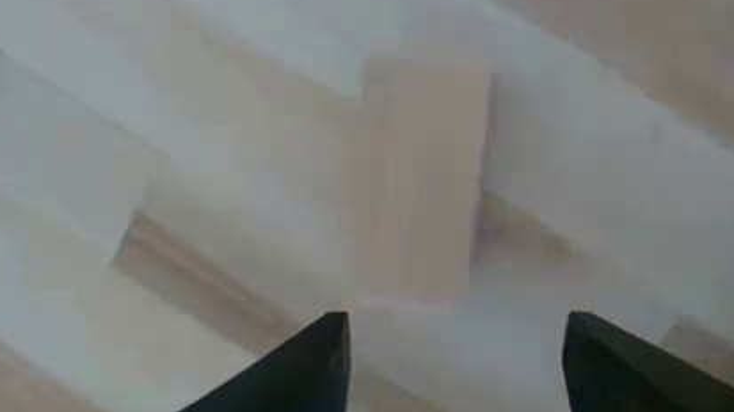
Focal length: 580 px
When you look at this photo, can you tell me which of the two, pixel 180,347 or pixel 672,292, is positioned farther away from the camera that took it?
Pixel 180,347
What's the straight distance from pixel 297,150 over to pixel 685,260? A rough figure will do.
11 cm
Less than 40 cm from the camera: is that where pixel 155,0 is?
Yes
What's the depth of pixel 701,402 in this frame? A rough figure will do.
7 cm
